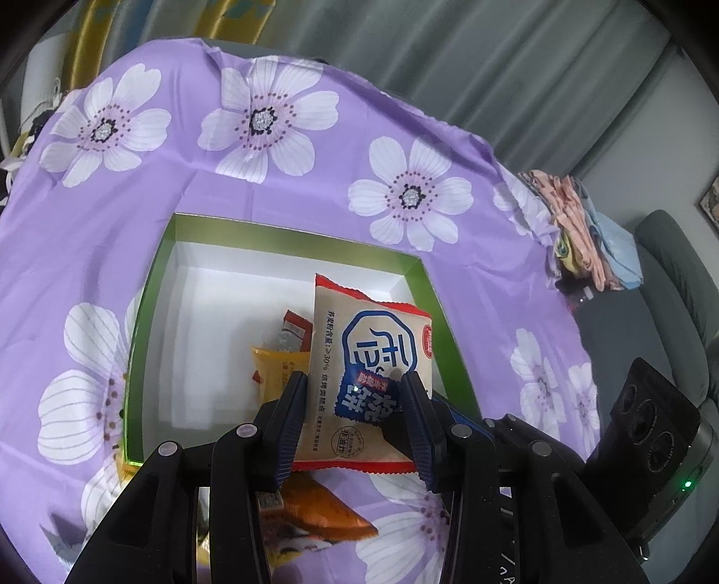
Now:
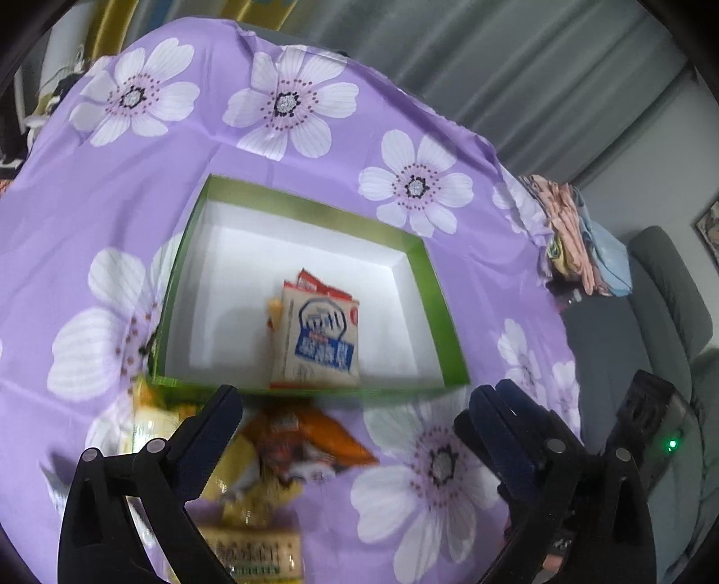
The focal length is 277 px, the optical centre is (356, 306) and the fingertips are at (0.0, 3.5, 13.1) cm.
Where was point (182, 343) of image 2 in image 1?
[163, 403]
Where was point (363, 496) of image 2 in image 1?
[370, 547]
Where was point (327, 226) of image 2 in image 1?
[314, 256]
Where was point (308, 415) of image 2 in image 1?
[296, 490]
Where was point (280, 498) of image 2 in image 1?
[276, 566]
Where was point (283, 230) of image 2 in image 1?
[264, 265]
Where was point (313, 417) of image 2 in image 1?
[301, 492]
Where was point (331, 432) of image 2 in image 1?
[321, 507]
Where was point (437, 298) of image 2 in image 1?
[439, 321]
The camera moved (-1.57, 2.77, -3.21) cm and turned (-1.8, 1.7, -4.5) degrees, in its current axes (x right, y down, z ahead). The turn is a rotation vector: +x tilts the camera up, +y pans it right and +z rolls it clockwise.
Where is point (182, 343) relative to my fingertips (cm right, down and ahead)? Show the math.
In image 1: (163, 403)
Lens distortion: too large to triangulate
Estimated depth ≈ 19.8 cm
Right of the camera ≈ -14.6 cm
Down from the camera ≈ 3.1 cm
Offset = (right, down, depth) - fingertips = (-14.6, 3.1, 19.8) - (0.0, 3.5, 13.1) = (-14.6, -0.4, 6.7) cm
Is that point where the fingertips would close? no
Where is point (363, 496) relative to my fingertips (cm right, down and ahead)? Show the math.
In image 1: (370, 547)
Lens distortion: too large to triangulate
Estimated depth ≈ 20.7 cm
Right of the camera ≈ 0.6 cm
Down from the camera ≈ 17.0 cm
Offset = (right, down, depth) - fingertips = (0.6, 17.0, 20.7) - (0.0, 3.5, 13.1) = (0.6, 13.5, 7.6) cm
Is that point where the fingertips would close? no
